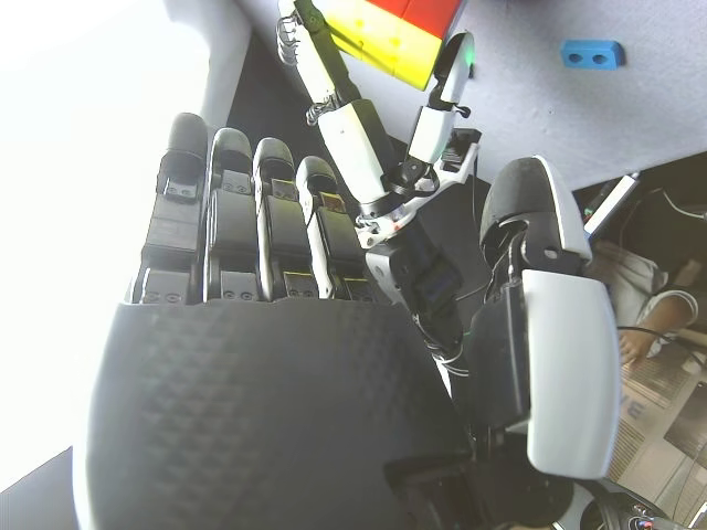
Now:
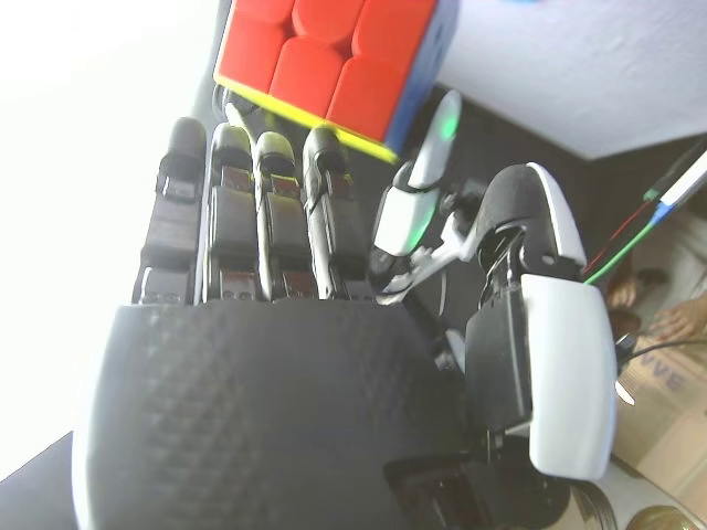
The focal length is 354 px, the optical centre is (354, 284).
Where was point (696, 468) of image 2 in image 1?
[663, 493]
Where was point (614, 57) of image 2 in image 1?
[534, 123]
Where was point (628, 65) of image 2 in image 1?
[544, 129]
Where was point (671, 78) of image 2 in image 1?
[577, 139]
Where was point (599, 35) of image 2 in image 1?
[519, 107]
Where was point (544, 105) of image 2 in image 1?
[487, 159]
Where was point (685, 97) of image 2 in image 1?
[591, 153]
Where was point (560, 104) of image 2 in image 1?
[500, 158]
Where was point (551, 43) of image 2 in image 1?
[485, 111]
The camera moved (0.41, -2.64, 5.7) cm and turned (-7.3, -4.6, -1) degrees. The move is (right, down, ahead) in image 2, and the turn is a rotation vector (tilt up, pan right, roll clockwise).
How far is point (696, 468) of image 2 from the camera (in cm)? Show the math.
In image 1: (663, 493)
Lens distortion: too large to triangulate
Depth ≈ 155.9 cm
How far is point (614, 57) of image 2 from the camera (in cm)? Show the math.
In image 1: (534, 123)
Lens distortion: too large to triangulate
Depth ≈ 34.7 cm
